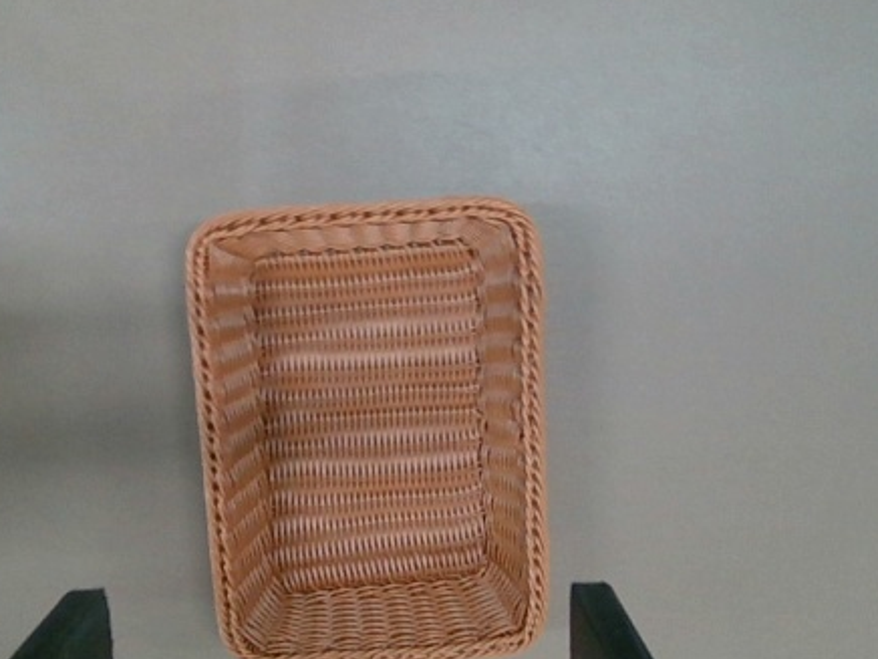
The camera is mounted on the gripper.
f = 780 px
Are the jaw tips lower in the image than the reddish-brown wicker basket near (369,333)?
yes
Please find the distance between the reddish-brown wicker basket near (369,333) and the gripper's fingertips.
about 44.1 cm
